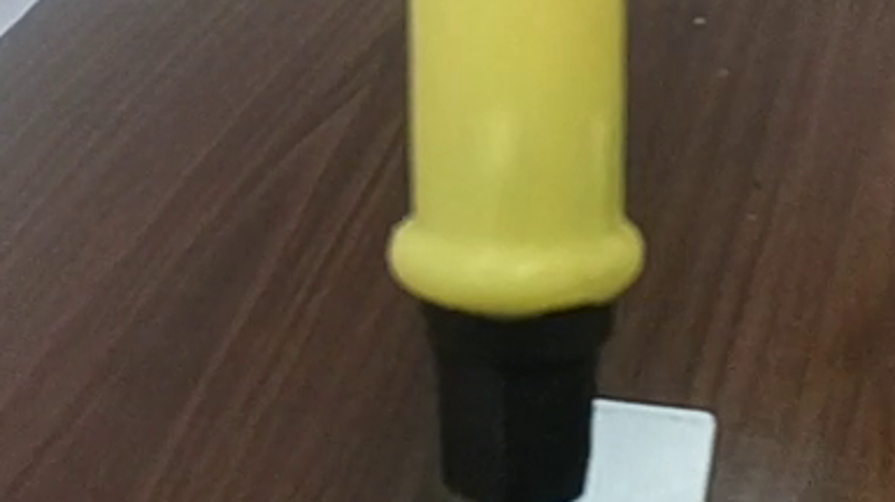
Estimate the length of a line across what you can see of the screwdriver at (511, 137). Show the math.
Actual size ≈ 1.5 cm
Edge pixels: (410, 137), (621, 137)
Size in pixels = 621 − 410 = 211 px
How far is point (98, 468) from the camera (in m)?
0.188
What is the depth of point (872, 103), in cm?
20.3
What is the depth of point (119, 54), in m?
0.396
